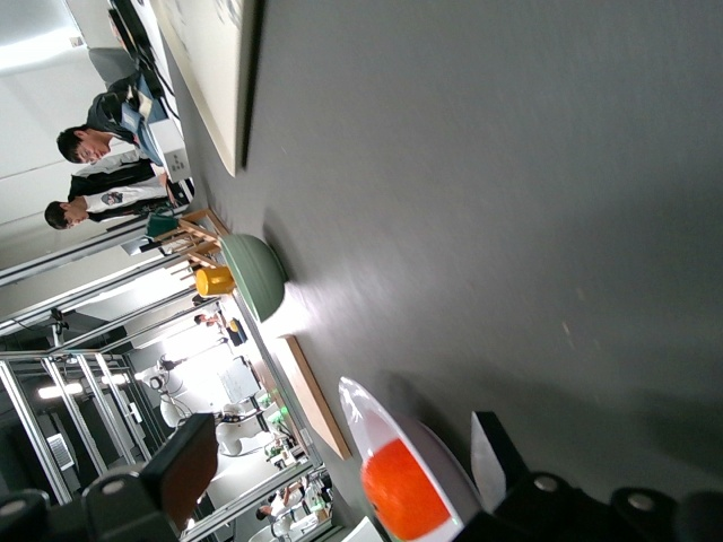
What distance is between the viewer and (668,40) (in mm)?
90

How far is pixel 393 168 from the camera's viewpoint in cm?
21.3

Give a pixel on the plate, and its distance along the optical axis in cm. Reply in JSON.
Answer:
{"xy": [453, 464], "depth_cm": 29.8}

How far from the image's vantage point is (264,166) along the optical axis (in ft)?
1.43

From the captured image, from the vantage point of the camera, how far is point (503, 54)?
0.419 feet

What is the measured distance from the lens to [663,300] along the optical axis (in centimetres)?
11.5

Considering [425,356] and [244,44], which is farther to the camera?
[244,44]

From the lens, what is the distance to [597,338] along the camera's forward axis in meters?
0.14

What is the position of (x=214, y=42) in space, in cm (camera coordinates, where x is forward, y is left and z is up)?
(39.8, 13.9, 21.1)

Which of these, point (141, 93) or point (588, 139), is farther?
point (141, 93)

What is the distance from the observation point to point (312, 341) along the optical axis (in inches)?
24.54

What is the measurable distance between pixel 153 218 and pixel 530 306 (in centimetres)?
118.3

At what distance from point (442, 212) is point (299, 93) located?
144mm

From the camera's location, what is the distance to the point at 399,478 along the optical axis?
311mm

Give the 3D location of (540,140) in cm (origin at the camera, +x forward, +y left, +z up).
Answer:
(12.9, -5.2, 3.9)

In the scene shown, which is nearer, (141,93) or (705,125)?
(705,125)

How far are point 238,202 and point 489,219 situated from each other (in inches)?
22.69
